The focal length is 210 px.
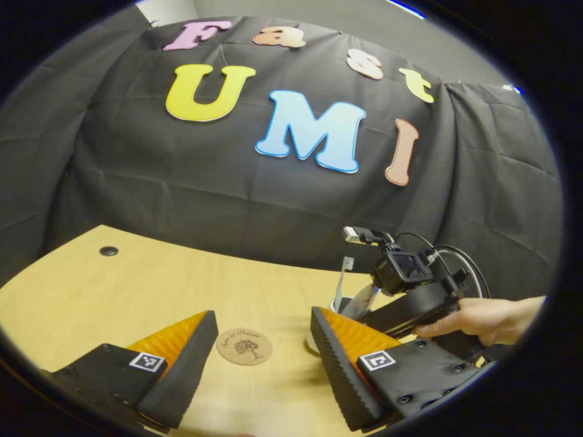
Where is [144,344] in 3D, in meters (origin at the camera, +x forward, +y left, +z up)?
(0.067, 0.078, -0.080)

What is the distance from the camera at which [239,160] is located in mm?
716

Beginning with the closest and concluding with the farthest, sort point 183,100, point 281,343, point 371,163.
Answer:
point 281,343 → point 183,100 → point 371,163

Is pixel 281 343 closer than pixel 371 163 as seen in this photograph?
Yes

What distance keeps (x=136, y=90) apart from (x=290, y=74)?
70.0 cm

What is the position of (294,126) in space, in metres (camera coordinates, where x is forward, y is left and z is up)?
(0.729, -0.020, 0.415)

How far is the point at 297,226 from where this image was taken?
0.831 m

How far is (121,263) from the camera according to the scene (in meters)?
0.384

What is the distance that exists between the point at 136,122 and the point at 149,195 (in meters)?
0.377

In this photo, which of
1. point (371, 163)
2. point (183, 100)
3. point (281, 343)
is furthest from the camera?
point (371, 163)

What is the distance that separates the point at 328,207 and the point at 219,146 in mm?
522

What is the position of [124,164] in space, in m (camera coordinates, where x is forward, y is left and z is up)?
(0.589, 0.678, 0.263)

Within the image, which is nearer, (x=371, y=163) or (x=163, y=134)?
(x=163, y=134)

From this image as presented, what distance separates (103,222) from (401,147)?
56.78 inches

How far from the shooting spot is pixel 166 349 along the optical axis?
7.0 cm

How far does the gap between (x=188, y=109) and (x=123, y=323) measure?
0.833 m

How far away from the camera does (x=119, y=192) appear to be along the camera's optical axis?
0.608 metres

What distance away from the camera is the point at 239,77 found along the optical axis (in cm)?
62.7

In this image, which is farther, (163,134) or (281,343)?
(163,134)

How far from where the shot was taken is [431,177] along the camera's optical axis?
2.875ft

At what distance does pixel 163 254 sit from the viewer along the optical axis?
1.708ft

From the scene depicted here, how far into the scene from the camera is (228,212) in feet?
2.462

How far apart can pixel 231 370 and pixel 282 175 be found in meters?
0.720
